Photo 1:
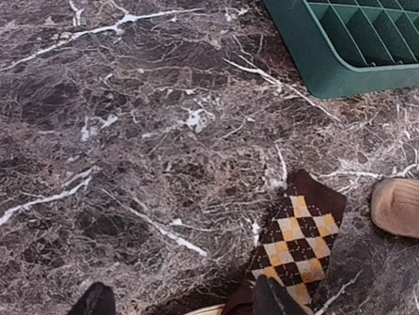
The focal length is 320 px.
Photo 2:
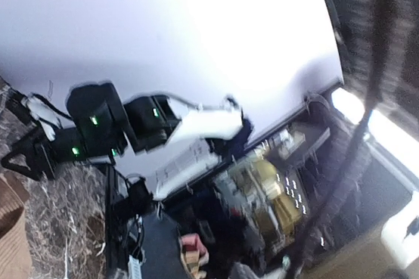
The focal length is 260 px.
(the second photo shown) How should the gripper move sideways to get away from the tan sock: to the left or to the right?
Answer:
right
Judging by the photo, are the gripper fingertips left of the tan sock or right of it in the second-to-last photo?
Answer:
left
